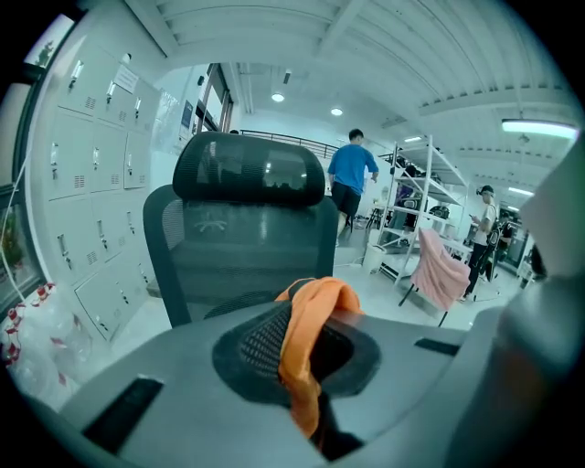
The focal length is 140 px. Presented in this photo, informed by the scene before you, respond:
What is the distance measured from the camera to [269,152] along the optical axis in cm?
30.7

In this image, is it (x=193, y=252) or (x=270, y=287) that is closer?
(x=193, y=252)

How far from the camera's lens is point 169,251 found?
10.05 inches

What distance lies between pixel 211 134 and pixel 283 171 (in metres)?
0.191

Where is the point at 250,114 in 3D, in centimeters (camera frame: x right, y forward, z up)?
(-189.7, 512.5, 559.0)

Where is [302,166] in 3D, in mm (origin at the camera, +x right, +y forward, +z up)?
(26, 325, 169)

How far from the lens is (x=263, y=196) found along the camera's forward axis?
0.329 meters

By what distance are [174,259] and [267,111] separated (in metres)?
7.648

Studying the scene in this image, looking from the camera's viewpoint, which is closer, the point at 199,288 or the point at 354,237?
the point at 199,288

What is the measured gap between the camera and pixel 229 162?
0.886 feet

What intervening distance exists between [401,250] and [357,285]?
1.471m

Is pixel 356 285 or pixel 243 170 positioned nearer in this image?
pixel 243 170

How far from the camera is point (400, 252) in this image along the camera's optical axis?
88.51 inches

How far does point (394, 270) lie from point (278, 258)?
2.072m

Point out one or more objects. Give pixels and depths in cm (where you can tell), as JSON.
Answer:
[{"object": "blue shirt", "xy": [351, 178], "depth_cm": 153.6}, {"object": "pink cloth", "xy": [439, 271]}]

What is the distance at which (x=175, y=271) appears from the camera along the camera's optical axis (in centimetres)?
26.4

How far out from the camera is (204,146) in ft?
0.771

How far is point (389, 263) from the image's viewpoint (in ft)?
6.096
